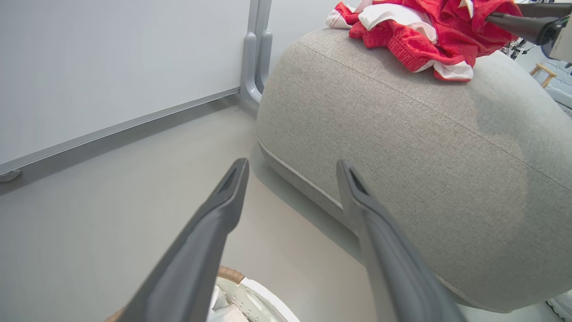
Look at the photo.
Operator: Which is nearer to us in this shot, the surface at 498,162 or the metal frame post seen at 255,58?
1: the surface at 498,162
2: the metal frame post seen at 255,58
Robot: 1
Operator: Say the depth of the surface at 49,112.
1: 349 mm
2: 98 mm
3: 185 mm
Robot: 1
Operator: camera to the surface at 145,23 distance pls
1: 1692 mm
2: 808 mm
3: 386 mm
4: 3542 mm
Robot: 3
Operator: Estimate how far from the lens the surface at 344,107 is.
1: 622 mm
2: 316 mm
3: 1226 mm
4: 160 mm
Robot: 2
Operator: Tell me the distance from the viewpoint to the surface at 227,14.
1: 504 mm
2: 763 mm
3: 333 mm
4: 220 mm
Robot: 1
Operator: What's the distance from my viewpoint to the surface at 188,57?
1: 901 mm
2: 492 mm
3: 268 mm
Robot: 2
